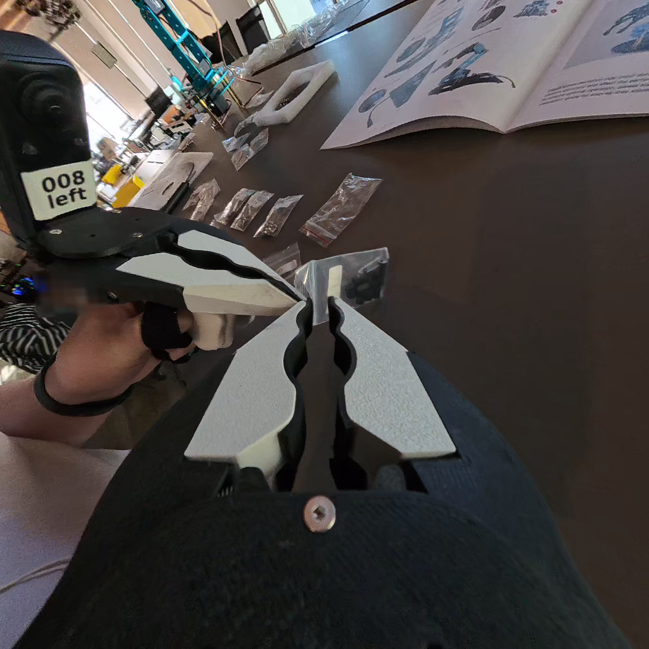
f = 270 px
In this image, the depth of the spot at 302,90 is roughly 467 millimetres.
The distance from the spot at 530,116 to the spot at 39,143 is 289 millimetres.
In camera coordinates, the spot at 66,201 has a depth of 165 millimetres.
Seen from the camera, the spot at 451,145 lies at a depth of 213 millimetres.
The offset in depth of the spot at 48,495 relative to the spot at 628,572 is 105 millimetres.
The spot at 530,116 is farther from the camera than the spot at 39,143 by 45 millimetres.
The distance of the spot at 66,201 from the spot at 451,145 is about 268 millimetres.
